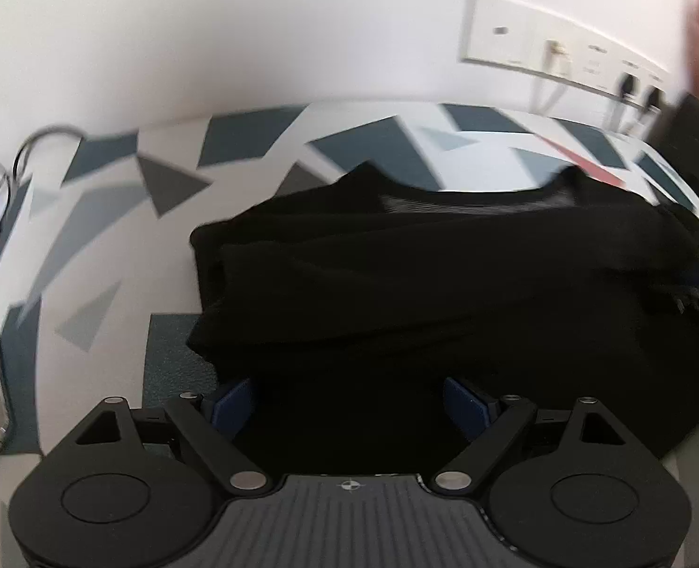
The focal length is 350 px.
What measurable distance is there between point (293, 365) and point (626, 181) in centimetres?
42.3

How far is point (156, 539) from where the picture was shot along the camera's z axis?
38 millimetres

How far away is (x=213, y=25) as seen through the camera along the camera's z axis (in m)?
0.265

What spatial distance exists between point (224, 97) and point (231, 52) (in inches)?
2.14

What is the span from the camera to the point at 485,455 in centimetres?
6.7

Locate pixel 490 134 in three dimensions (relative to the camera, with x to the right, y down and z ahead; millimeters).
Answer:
(150, -161, 328)

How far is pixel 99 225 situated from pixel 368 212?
22.4 cm

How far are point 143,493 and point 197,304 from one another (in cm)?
15.4

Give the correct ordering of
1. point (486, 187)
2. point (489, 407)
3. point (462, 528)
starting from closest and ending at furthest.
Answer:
1. point (462, 528)
2. point (489, 407)
3. point (486, 187)

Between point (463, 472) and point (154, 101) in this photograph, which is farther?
point (154, 101)

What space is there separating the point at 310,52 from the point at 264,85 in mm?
61

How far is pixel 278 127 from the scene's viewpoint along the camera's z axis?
1.050 ft

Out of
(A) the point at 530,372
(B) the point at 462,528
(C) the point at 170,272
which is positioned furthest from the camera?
(C) the point at 170,272

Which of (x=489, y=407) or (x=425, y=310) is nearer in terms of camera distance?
(x=489, y=407)

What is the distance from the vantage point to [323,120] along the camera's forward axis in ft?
1.079

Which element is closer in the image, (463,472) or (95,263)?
(463,472)

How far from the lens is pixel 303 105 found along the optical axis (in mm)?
353

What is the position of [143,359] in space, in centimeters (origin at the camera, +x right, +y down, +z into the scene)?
(-11.5, 4.1, 16.9)

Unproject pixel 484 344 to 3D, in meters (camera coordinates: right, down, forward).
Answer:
(0.061, 0.027, 0.150)

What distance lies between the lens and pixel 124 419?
0.251 feet

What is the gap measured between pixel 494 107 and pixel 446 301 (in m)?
0.351

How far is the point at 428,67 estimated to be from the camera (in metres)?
0.337

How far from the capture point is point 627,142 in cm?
38.5
